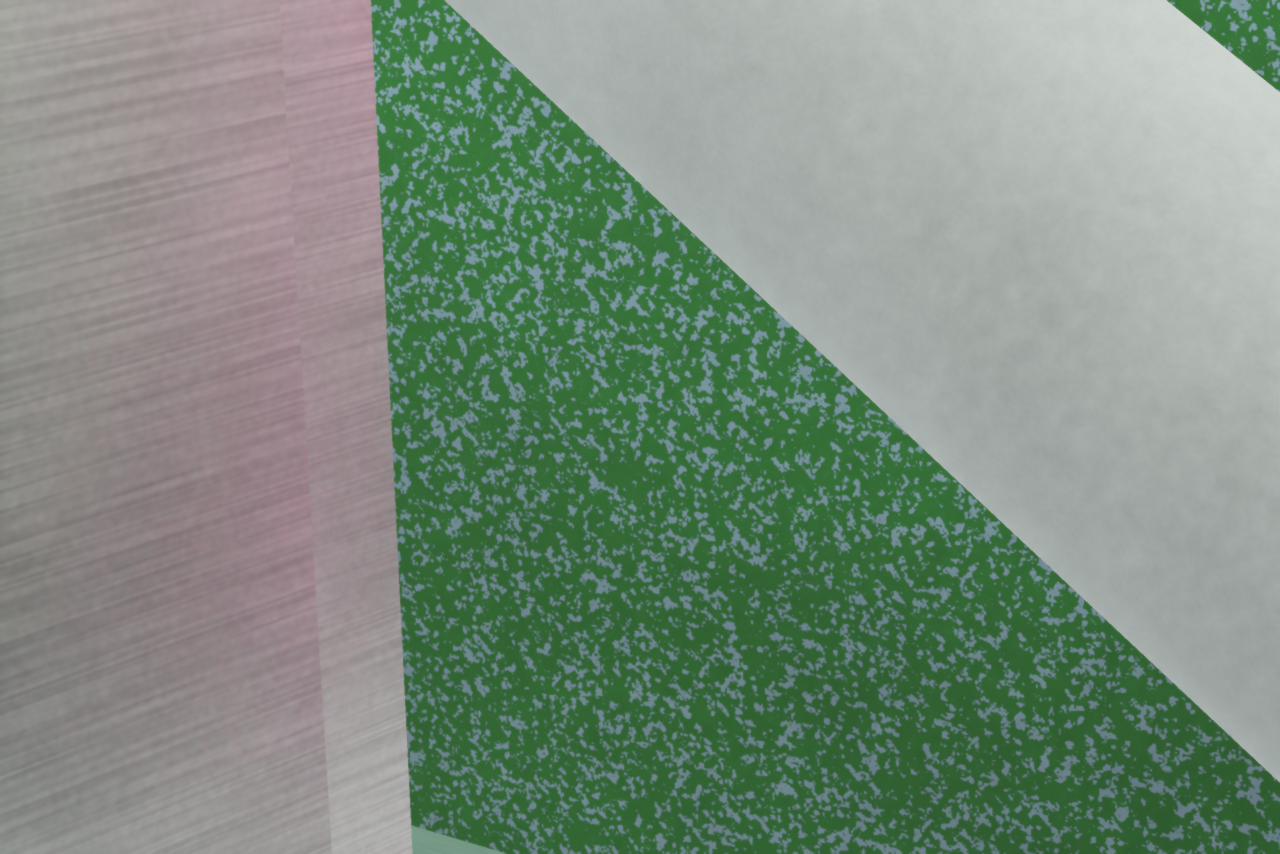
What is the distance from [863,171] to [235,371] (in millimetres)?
117

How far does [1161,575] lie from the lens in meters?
0.31

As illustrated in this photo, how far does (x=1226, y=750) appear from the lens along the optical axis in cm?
66.4

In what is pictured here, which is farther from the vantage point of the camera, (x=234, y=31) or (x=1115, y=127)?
(x=1115, y=127)

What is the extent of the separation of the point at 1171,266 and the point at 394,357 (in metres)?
0.47

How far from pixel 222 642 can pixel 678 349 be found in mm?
478

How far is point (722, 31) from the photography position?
0.33 m

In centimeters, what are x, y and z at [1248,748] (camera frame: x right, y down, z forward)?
(7.3, 3.9, 32.2)

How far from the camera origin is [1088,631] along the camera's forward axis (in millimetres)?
673

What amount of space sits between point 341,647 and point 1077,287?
3.99 inches

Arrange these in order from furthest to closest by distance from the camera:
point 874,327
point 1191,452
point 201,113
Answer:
point 874,327
point 1191,452
point 201,113

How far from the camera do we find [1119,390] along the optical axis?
309mm

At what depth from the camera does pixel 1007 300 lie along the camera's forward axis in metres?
0.32

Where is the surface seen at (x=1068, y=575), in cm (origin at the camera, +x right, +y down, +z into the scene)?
(5.3, 1.8, 33.1)

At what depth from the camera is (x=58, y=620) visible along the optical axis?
0.22 meters

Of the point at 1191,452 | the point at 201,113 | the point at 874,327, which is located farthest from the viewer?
the point at 874,327

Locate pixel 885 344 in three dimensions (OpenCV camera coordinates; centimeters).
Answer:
(3.0, -1.0, 33.0)

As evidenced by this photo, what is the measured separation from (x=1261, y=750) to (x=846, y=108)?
3.61 inches

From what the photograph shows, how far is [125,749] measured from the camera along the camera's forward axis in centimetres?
23.1

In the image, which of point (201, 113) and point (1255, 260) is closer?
point (201, 113)

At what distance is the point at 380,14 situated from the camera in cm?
72.4

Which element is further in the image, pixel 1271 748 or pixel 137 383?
pixel 1271 748
